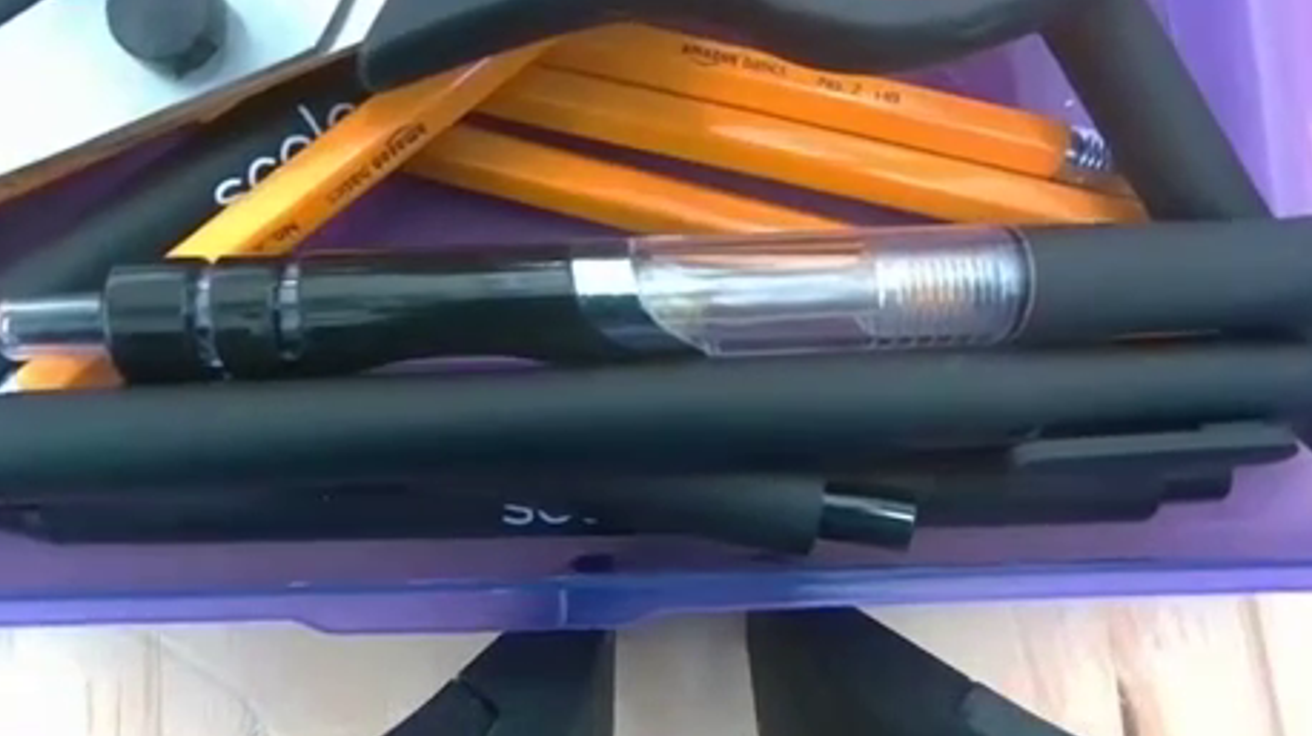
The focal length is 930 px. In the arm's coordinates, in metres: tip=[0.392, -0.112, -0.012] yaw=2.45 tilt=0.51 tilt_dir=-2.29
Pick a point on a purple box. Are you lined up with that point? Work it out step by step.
Purple box: pixel (1307, 4)
Going straight down, the gripper lands at: (684, 599)
Offset right in the picture ≈ 0.086 m
Offset up in the picture ≈ 0.080 m
Picture right, in the arm's axes = (cos(yaw), sin(yaw)) = (cos(2.45), sin(2.45)) = (-0.770, 0.638)
Picture up, in the arm's axes = (-sin(yaw), cos(yaw)) = (-0.638, -0.770)
Move = offset right × picture right + offset up × picture up = 0.086 × (-0.770, 0.638) + 0.080 × (-0.638, -0.770) = (-0.117, -0.007) m
Goal = tip + move = (0.392, -0.112) + (-0.117, -0.007) = (0.275, -0.119) m
Length of the move = √((-0.117)² + (-0.007)²) = 0.117 m
Lined up (within 0.02 m)? 0.117 ≥ 0.02, so no
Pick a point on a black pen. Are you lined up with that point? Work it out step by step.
Black pen: pixel (823, 416)
Going straight down, the gripper lands at: (684, 599)
Offset right in the picture ≈ 0.009 m
Offset up in the picture ≈ 0.017 m
Picture right, in the arm's axes = (cos(yaw), sin(yaw)) = (cos(2.45), sin(2.45)) = (-0.770, 0.638)
Picture up, in the arm's axes = (-sin(yaw), cos(yaw)) = (-0.638, -0.770)
Move = offset right × picture right + offset up × picture up = 0.009 × (-0.770, 0.638) + 0.017 × (-0.638, -0.770) = (-0.018, -0.007) m
Goal = tip + move = (0.392, -0.112) + (-0.018, -0.007) = (0.374, -0.119) m
Length of the move = √((-0.018)² + (-0.007)²) = 0.019 m
Lined up (within 0.02 m)? 0.019 < 0.02, so yes
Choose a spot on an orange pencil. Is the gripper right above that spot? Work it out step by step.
Orange pencil: pixel (720, 136)
Going straight down, the gripper lands at: (684, 599)
Offset right in the picture ≈ 0.002 m
Offset up in the picture ≈ 0.051 m
Picture right, in the arm's axes = (cos(yaw), sin(yaw)) = (cos(2.45), sin(2.45)) = (-0.770, 0.638)
Picture up, in the arm's axes = (-sin(yaw), cos(yaw)) = (-0.638, -0.770)
Move = offset right × picture right + offset up × picture up = 0.002 × (-0.770, 0.638) + 0.051 × (-0.638, -0.770) = (-0.034, -0.038) m
Goal = tip + move = (0.392, -0.112) + (-0.034, -0.038) = (0.358, -0.150) m
Length of the move = √((-0.034)² + (-0.038)²) = 0.051 m
Lined up (within 0.02 m)? 0.051 ≥ 0.02, so no
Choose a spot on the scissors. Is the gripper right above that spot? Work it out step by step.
Scissors: pixel (242, 1)
Going straight down, the gripper lands at: (684, 599)
Offset right in the picture ≈ -0.043 m
Offset up in the picture ≈ 0.054 m
Picture right, in the arm's axes = (cos(yaw), sin(yaw)) = (cos(2.45), sin(2.45)) = (-0.770, 0.638)
Picture up, in the arm's axes = (-sin(yaw), cos(yaw)) = (-0.638, -0.770)
Move = offset right × picture right + offset up × picture up = -0.043 × (-0.770, 0.638) + 0.054 × (-0.638, -0.770) = (-0.001, -0.069) m
Goal = tip + move = (0.392, -0.112) + (-0.001, -0.069) = (0.391, -0.181) m
Length of the move = √((-0.001)² + (-0.069)²) = 0.069 m
Lined up (within 0.02 m)? 0.069 ≥ 0.02, so no
